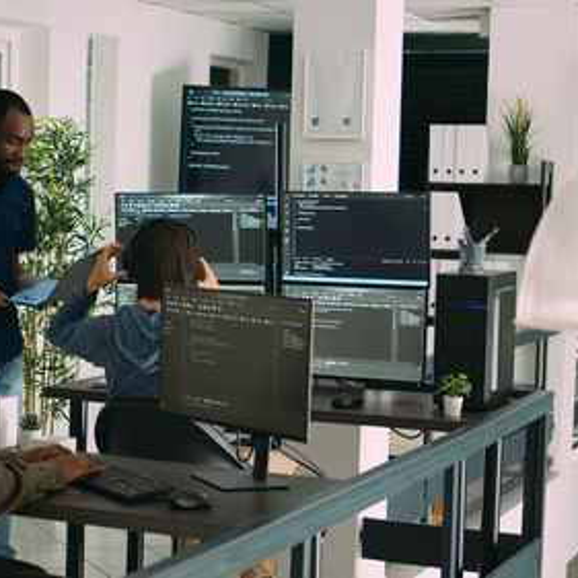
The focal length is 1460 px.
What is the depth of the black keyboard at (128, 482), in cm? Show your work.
Edges: (72, 483), (173, 490)
Real span ≈ 22.8 cm
Apparent span = √((173 − 72)² + (490 − 483)²) = 101 px
Depth = focal length × real span / apparent span = 1460 × 22.8 / 101 = 329.6 cm
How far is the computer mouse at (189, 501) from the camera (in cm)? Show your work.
Edges: (168, 501), (210, 501)
Real span ≈ 9.2 cm
Apparent span = 210 − 168 = 42 px
Depth = focal length × real span / apparent span = 1460 × 9.2 / 42 = 319.8 cm
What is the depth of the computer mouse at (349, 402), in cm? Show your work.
Edges: (331, 401), (364, 402)
Real span ≈ 10.5 cm
Apparent span = √((364 − 331)² + (402 − 401)²) = 33 px
Depth = focal length × real span / apparent span = 1460 × 10.5 / 33 = 464.5 cm
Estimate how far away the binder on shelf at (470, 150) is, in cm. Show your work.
Edges: (472, 125), (472, 182)
Real span ≈ 33.0 cm
Apparent span = 182 − 125 = 57 px
Depth = focal length × real span / apparent span = 1460 × 33.0 / 57 = 845.3 cm
